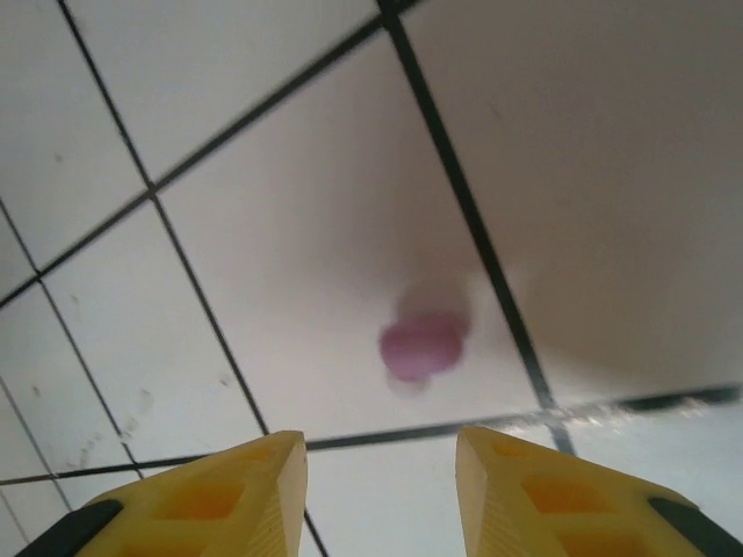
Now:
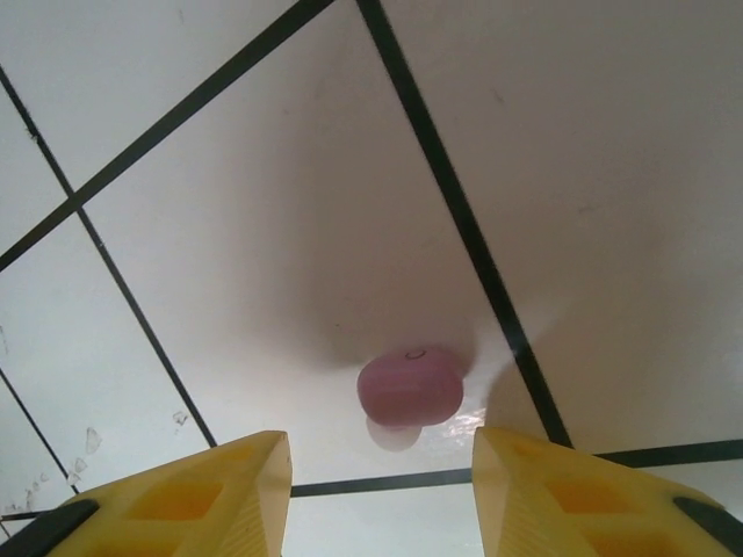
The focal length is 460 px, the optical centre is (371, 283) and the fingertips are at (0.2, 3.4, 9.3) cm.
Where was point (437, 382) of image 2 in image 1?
[442, 344]
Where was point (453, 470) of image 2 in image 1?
[456, 423]
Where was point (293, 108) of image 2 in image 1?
[335, 118]
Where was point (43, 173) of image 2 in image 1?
[127, 168]
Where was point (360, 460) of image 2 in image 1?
[378, 414]
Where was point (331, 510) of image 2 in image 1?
[351, 461]
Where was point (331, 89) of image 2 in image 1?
[366, 103]
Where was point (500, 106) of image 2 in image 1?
[498, 120]
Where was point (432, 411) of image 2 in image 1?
[439, 369]
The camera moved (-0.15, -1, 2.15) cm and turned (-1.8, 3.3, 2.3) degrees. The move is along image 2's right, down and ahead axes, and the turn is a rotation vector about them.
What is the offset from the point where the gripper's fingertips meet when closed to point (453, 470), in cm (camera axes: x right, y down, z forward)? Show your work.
Same point in image 1: (456, 423)
Lens distortion: small
Corrected for the turn = (456, 423) rotated by (1.8, -3.3, -2.3) degrees = (433, 403)
Disparity in y = 403 − 470 = -67 px
Pixels from centre = 403 − 283 = 120 px
Depth = (focal length × move down − pixels from centre × move ahead) / disparity = (460 × (-1) − 120 × 2.15) / (-67) = (-460 − 258) / (-67) = -718 / (-67) = 10.7 cm
Right of the camera = (x − centre x) × depth / focal length = (453 − 371) × 10.7 / 460 = 1.9 cm
Down from the camera = (y − centre y) × depth / focal length = (470 − 283) × 10.7 / 460 = 4.3 cm
Offset = (right, down, depth) − fingertips = (1.9, 4.3, 10.7) − (0.2, 3.4, 9.3) = (1.7, 0.9, 1.4) cm
Is that point where the fingertips would close? maybe
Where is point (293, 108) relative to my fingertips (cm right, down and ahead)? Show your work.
Same point in image 1: (335, 118)
Lens distortion: small
Corrected for the turn = (335, 118) rotated by (1.8, -3.3, -2.3) degrees = (301, 102)
Disparity in x = 301 − 293 = 8 px, too small to triangulate
Estimated depth ≈ 8.9 cm
Right of the camera = (x − centre x) × depth / focal length = (293 − 371) × 8.9 / 460 = -1.5 cm
Down from the camera = (y − centre y) × depth / focal length = (108 − 283) × 8.9 / 460 = -3.4 cm
Offset = (right, down, depth) − fingertips = (-1.5, -3.4, 8.9) − (0.2, 3.4, 9.3) = (-1.7, -6.8, -0.4) cm
Is that point where the fingertips would close? no
